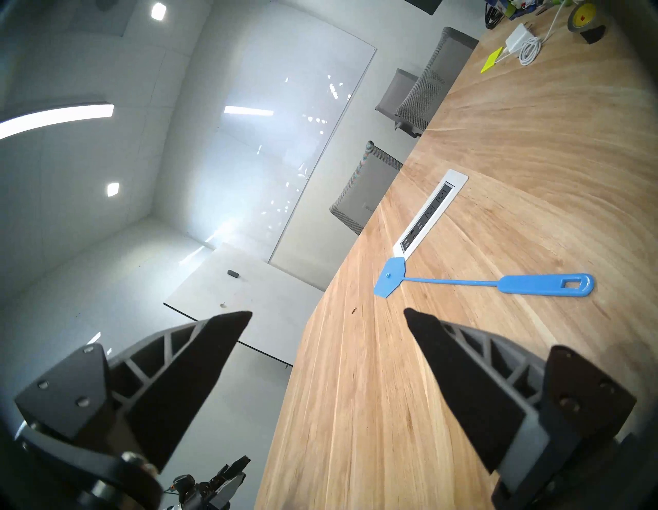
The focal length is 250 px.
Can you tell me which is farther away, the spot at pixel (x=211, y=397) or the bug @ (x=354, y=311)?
the spot at pixel (x=211, y=397)
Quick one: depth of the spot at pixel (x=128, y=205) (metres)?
2.73 m
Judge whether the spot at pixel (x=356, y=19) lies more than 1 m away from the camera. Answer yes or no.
yes
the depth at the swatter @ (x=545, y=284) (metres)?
0.22 m
